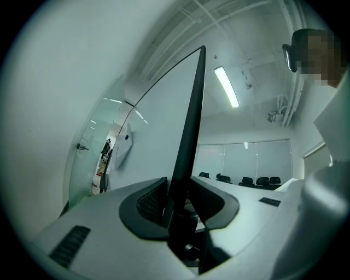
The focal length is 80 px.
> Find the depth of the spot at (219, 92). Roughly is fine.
That's 84 in.
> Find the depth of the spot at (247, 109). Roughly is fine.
That's 84 in.
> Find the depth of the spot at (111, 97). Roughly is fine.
That's 44 in.
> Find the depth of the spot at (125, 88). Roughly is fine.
That's 70 in.
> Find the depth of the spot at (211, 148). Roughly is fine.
That's 122 in.
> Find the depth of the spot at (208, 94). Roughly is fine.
That's 92 in.
